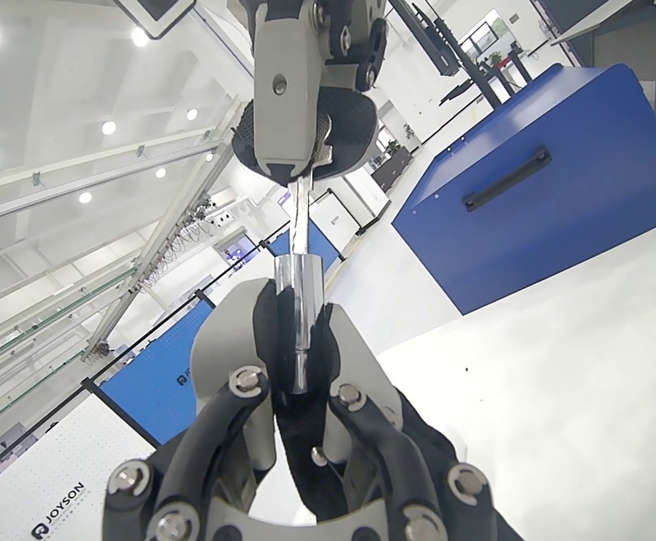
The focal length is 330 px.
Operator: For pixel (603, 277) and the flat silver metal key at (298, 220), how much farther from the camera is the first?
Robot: 0.34 metres
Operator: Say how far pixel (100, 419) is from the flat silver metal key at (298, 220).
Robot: 3.02 metres
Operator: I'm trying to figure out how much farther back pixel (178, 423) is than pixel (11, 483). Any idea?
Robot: 0.87 metres
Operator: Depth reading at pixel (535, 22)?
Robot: 5.07 metres
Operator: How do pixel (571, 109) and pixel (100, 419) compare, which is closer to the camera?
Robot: pixel (571, 109)
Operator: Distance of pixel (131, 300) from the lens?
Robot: 5.73 metres
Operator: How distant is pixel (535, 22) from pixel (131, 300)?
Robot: 7.81 metres
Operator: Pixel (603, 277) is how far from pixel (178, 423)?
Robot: 3.06 metres
